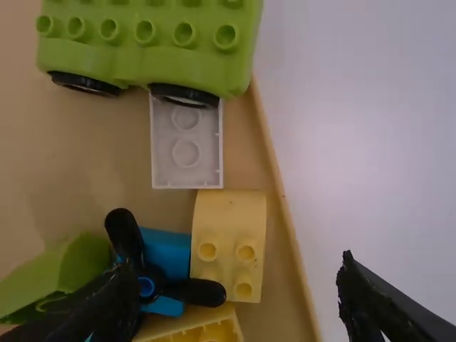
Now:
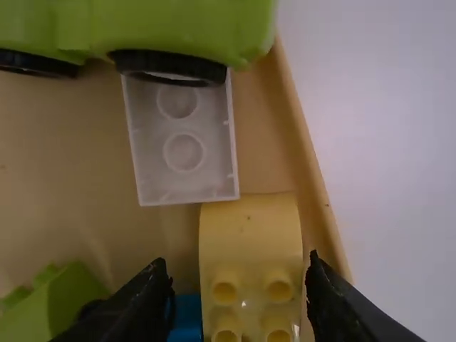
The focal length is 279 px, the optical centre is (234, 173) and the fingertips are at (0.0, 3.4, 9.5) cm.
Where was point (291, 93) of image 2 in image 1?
[262, 118]
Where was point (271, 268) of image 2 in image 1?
[242, 237]
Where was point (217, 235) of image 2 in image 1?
[207, 212]
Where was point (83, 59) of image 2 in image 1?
[127, 85]
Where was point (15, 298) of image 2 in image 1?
[43, 255]
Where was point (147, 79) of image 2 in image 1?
[167, 101]
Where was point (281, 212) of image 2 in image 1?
[254, 202]
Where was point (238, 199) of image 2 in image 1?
[222, 188]
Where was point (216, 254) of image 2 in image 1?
[203, 223]
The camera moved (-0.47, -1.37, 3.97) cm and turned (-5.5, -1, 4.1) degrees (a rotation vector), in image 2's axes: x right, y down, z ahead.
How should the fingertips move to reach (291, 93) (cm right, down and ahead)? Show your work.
Same point in image 1: (262, 118)
Lens distortion: small
With the camera's turn undone = (262, 118) rotated by (5.5, 1, -4.1) degrees = (263, 87)
Parallax in x = 263 - 291 = -28 px
Pixels from centre = 263 - 234 = 29 px
Depth = (focal length · move right - pixels from centre · move ahead) / parallax = (279 · (-0.47) - 29 · 3.97) / (-28) = (-131.13 - 115.13) / (-28) = -246.26 / (-28) = 8.8 cm
Right of the camera = (x - centre x) · depth / focal length = (291 - 234) · 8.8 / 279 = 1.8 cm
Down from the camera = (y - centre y) · depth / focal length = (93 - 173) · 8.8 / 279 = -2.5 cm
From the fingertips = (right, down, depth) - fingertips = (1.8, -2.5, 8.8) - (0.0, 3.4, 9.5) = (1.8, -5.9, -0.7) cm
Between the fingers? no
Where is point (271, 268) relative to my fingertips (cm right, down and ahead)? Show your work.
Same point in image 1: (242, 237)
Lens distortion: small
With the camera's turn undone = (242, 237) rotated by (5.5, 1, -4.1) degrees = (250, 209)
Parallax in y = 209 - 268 = -59 px
Pixels from centre = 209 - 173 = 36 px
Depth = (focal length · move down - pixels from centre · move ahead) / parallax = (279 · (-1.37) - 36 · 3.97) / (-59) = (-382.23 - 142.92) / (-59) = -525.15 / (-59) = 8.9 cm
Right of the camera = (x - centre x) · depth / focal length = (271 - 234) · 8.9 / 279 = 1.2 cm
Down from the camera = (y - centre y) · depth / focal length = (268 - 173) · 8.9 / 279 = 3.0 cm
From the fingertips = (right, down, depth) - fingertips = (1.2, 3.0, 8.9) - (0.0, 3.4, 9.5) = (1.2, -0.4, -0.6) cm
Between the fingers? yes
